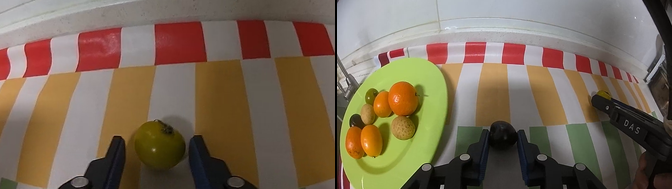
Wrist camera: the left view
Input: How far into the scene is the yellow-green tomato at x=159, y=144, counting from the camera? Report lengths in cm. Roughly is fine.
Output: The camera is 11 cm from the yellow-green tomato at x=159, y=144.
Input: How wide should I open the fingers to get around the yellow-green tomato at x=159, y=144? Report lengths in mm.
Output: Close to 30 mm.
